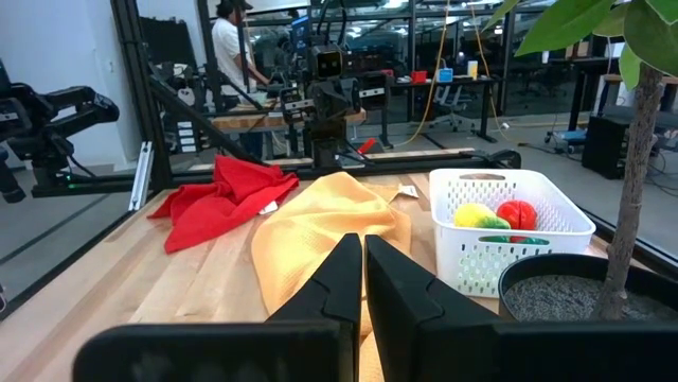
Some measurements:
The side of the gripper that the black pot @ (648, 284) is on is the right.
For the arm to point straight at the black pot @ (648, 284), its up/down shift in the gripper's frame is 3 inches down.
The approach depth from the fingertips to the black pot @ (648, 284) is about 4 inches.
